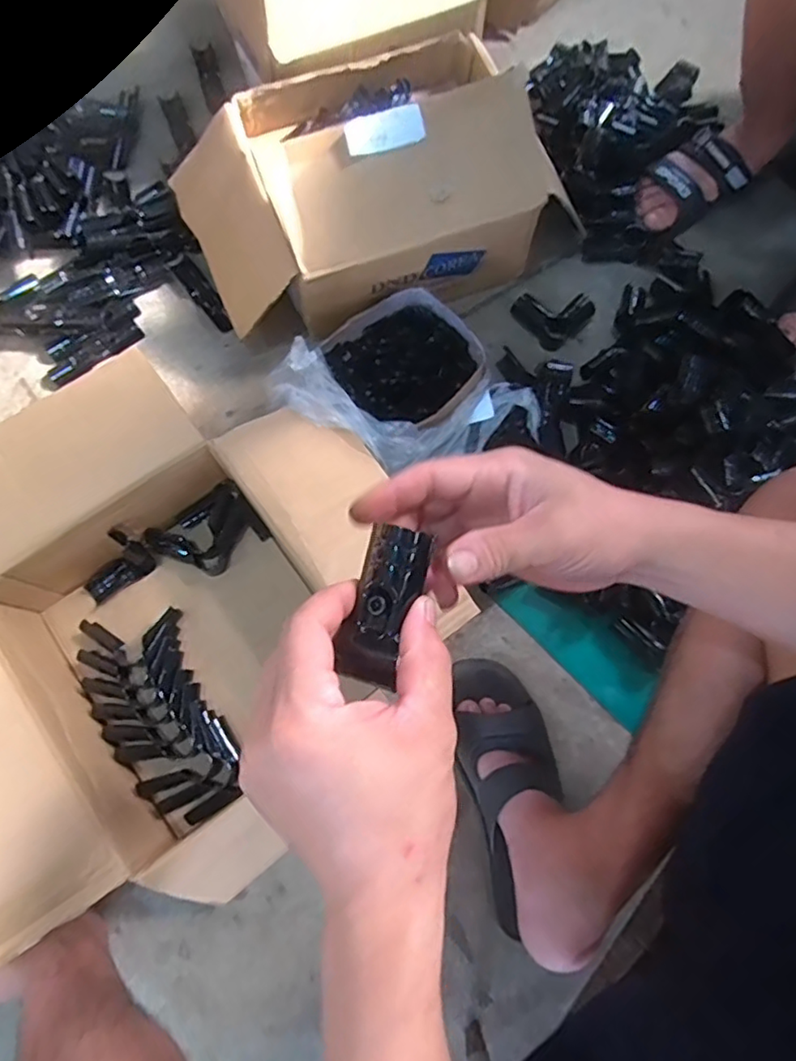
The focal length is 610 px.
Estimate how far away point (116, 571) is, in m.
0.66
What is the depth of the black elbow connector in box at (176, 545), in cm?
71.0
